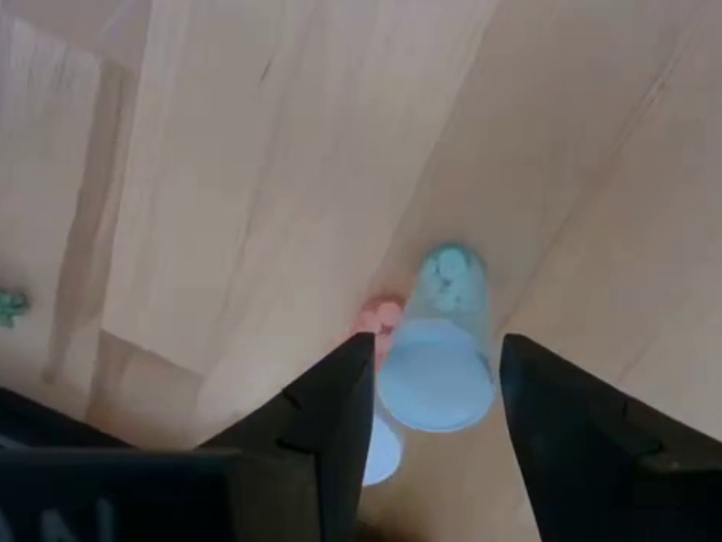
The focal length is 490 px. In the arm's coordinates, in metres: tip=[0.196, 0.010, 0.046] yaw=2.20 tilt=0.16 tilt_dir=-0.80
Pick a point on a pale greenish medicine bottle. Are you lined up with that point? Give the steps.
Pale greenish medicine bottle: at (436, 352)
Going straight down, the gripper lands at: (441, 359)
Gap right in the picture ~ -0.001 m
Gap up in the picture ~ 0.003 m
Picture right, in the arm's axes = (cos(yaw), sin(yaw)) = (cos(2.20), sin(2.20)) = (-0.589, 0.808)
Picture up, in the arm's axes = (-sin(yaw), cos(yaw)) = (-0.808, -0.589)
Move = gap right * picture right + gap up * picture up = -0.001 * (-0.589, 0.808) + 0.003 * (-0.808, -0.589) = (-0.002, -0.003) m
Target = tip + move = (0.196, 0.010) + (-0.002, -0.003) = (0.194, 0.007) m
Distance to move = sqrt((-0.002)**2 + (-0.003)**2) = 0.004 m
Lined up (within 0.02 m)? 0.004 < 0.02, so yes
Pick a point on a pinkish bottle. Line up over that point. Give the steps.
Pinkish bottle: at (379, 318)
Going straight down, the gripper lands at: (441, 359)
Gap right in the picture ~ -0.026 m
Gap up in the picture ~ -0.020 m (as if seen from straight overhead; perspective puts the point's pixel above the landing spot)
Picture right, in the arm's axes = (cos(yaw), sin(yaw)) = (cos(2.20), sin(2.20)) = (-0.589, 0.808)
Picture up, in the arm's axes = (-sin(yaw), cos(yaw)) = (-0.808, -0.589)
Move = gap right * picture right + gap up * picture up = -0.026 * (-0.589, 0.808) + (-0.020) * (-0.808, -0.589) = (0.031, -0.009) m
Target = tip + move = (0.196, 0.010) + (0.031, -0.009) = (0.227, 0.001) m
Distance to move = sqrt(0.031**2 + (-0.009)**2) = 0.032 m
Lined up before the move (within 0.02 m)? 0.032 >= 0.02, so no
